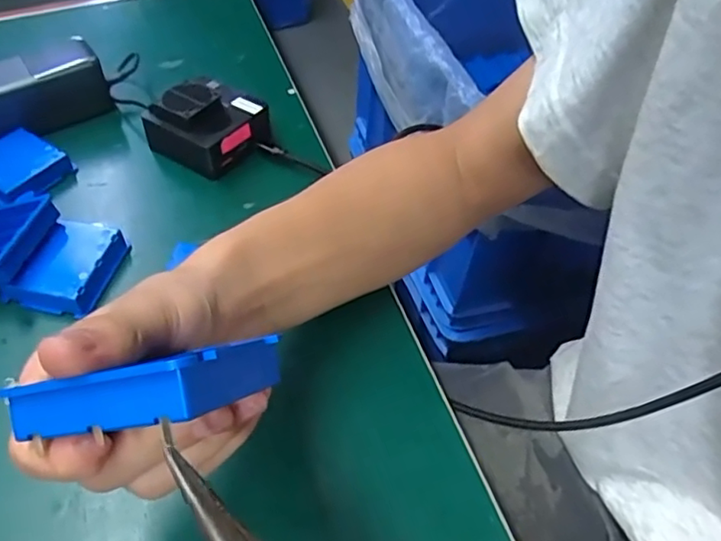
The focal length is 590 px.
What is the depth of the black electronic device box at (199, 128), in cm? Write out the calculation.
Opposite edges: (143, 128), (271, 129)
True size ≈ 10.3 cm
Size in pixels = √((271 - 143)² + (129 - 128)²) = 128 px
Distance from the camera = focal length × true size / size in pixels = 590 × 10.3 / 128 = 47.5 cm
